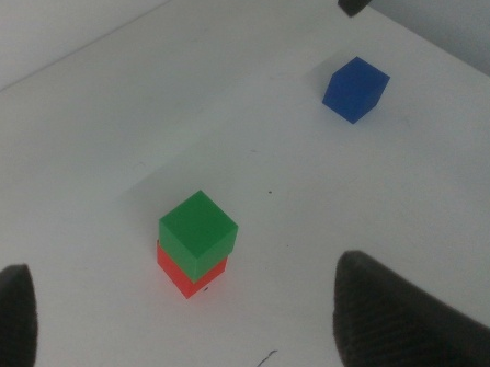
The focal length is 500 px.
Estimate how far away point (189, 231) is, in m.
0.42
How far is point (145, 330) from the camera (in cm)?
48.0
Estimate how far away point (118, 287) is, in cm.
50.8
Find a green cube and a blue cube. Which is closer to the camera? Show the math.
Green cube: pixel (198, 229), depth ≈ 41.9 cm
Blue cube: pixel (360, 81), depth ≈ 61.0 cm
Depths: 41.9 < 61.0
Answer: green cube
